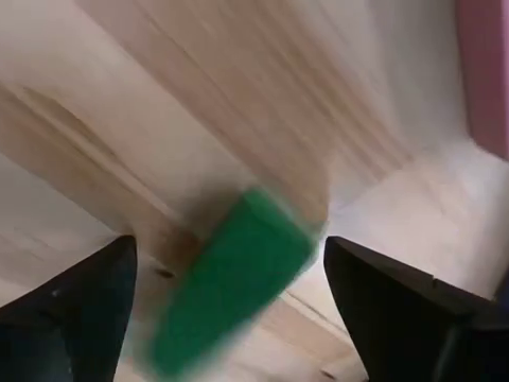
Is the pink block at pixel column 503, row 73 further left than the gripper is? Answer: Nope.
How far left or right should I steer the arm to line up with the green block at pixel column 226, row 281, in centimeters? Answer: 0.4 to the left
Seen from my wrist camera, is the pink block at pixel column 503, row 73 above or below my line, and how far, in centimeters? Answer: 5.4 up
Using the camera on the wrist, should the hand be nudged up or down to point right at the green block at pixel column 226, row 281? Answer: down
